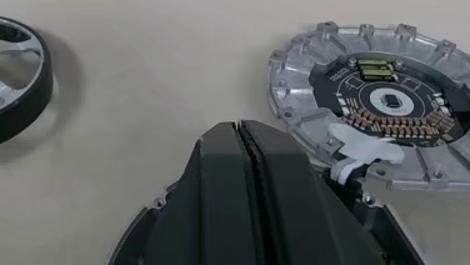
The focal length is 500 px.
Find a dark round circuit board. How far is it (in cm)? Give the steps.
Pixel: (381, 95)
Edge pixels: (315, 71), (467, 128)
Span in the image = √((467 − 315)² + (128 − 71)²) = 162 px
Physical span ≈ 5.4 cm
Distance = focal length × physical span ÷ span in the image = 500 × 5.4 ÷ 162 = 16.7 cm
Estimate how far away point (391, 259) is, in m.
0.134
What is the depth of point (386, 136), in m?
0.160
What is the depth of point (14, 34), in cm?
22.4
